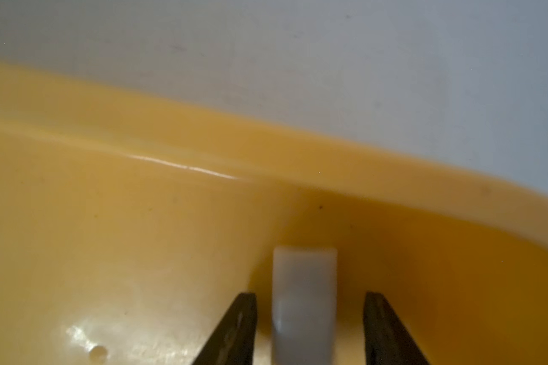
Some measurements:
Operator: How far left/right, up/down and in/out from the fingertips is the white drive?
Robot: Left: 0.0 centimeters, down: 0.0 centimeters, back: 0.7 centimeters
